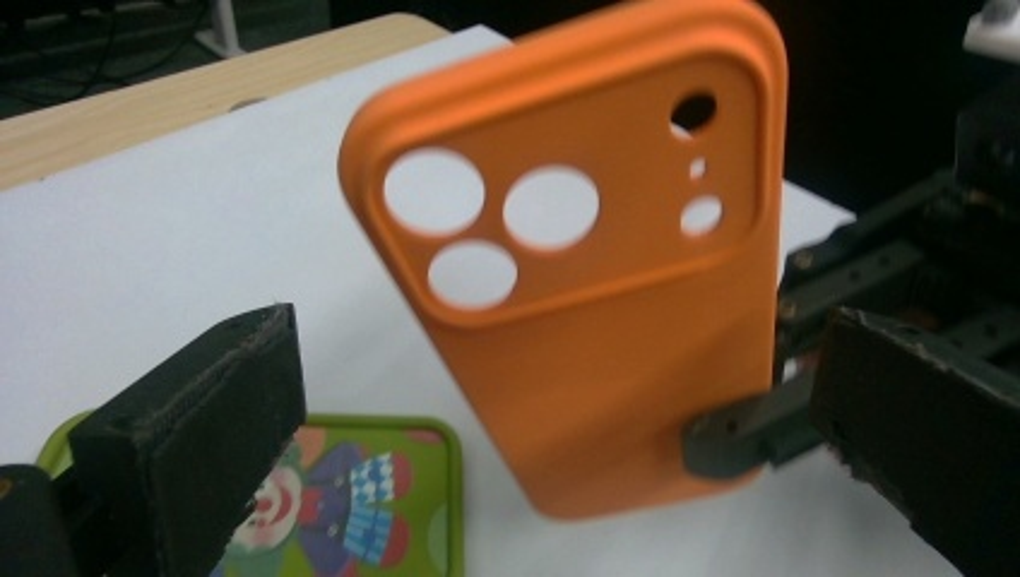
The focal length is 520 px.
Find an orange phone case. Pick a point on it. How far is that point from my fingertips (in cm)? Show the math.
Where the fingertips would meet: pixel (554, 323), depth ≈ 11.4 cm
Orange phone case: pixel (602, 277), depth ≈ 10.7 cm
Forward = object depth - fingertip depth = 10.7 - 11.4 = -0.7 cm
Right of the fingertips ≈ 0.9 cm
Down from the fingertips ≈ -1.0 cm
Distance = √(forward² + right² + down²) = √((-0.7)² + 0.9² + (-1.0)²) = 1.5 cm
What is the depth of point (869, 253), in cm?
16.6
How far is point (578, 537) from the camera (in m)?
0.216
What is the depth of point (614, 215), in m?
0.100
